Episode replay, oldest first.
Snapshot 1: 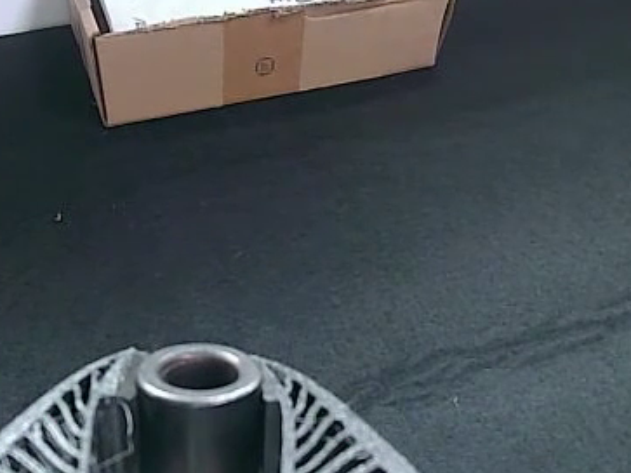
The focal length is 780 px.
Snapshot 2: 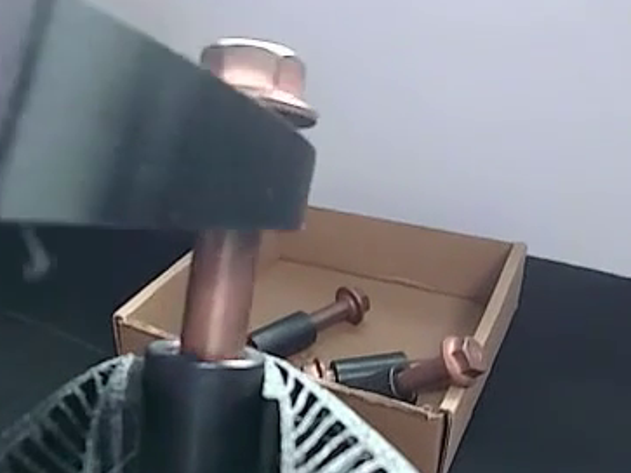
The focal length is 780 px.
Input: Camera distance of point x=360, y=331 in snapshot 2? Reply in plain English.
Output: I'd estimate 40.0 cm.
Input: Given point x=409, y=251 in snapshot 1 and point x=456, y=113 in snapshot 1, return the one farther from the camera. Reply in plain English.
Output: Point x=456, y=113 in snapshot 1 is the farther one.
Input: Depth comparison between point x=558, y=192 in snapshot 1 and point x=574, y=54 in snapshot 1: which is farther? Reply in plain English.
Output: Point x=574, y=54 in snapshot 1 lies farther out.
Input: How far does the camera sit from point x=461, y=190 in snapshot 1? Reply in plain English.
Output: Close to 36.5 cm.
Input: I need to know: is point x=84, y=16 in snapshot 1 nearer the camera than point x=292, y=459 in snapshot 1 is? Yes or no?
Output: No.
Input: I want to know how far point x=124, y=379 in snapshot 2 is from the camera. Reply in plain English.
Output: Close to 11.9 cm.
